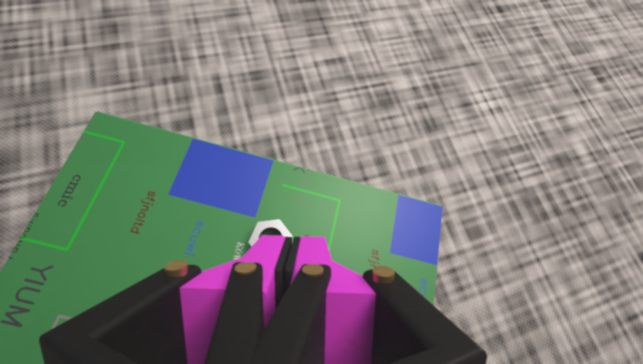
Input: Is the nut at (x=267, y=227) nearer the camera than the spot at (x=628, y=152), or is it the reverse?
Output: nut at (x=267, y=227)
Input: what is distance of the spot at (x=322, y=10) to the camera
Report lengths in mm.
Output: 233
Input: Estimate the camera's range to the spot at (x=383, y=106). Report lengths in mm.
Output: 212
Input: How much farther than the book at (x=190, y=214) is the spot at (x=450, y=181) from the camera? Report lengths in mm.
Output: 39
